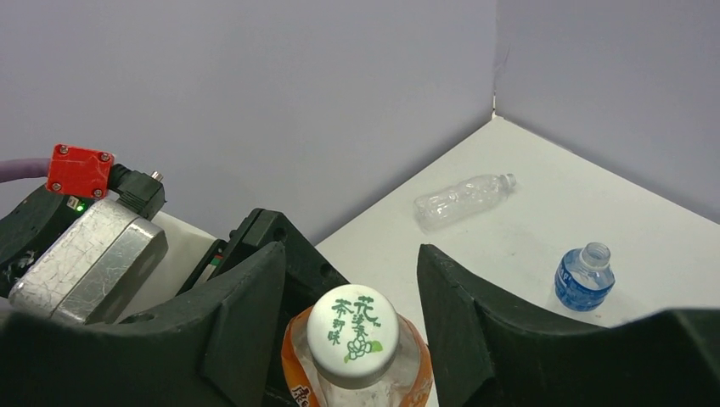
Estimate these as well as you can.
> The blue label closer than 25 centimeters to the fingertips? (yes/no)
No
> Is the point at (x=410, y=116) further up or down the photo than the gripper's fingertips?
Up
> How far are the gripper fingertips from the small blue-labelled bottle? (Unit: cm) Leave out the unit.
41.8
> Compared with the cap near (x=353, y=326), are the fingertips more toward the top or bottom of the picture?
Top
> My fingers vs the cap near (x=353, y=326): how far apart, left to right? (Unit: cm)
right: 0.2
